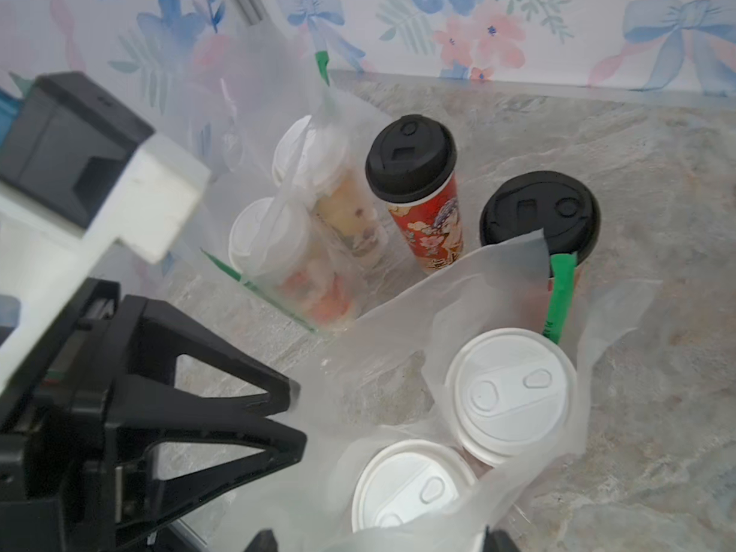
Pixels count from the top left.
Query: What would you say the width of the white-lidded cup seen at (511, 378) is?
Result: around 8.7 centimetres
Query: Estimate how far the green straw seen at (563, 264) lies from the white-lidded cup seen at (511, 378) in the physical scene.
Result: around 7.7 centimetres
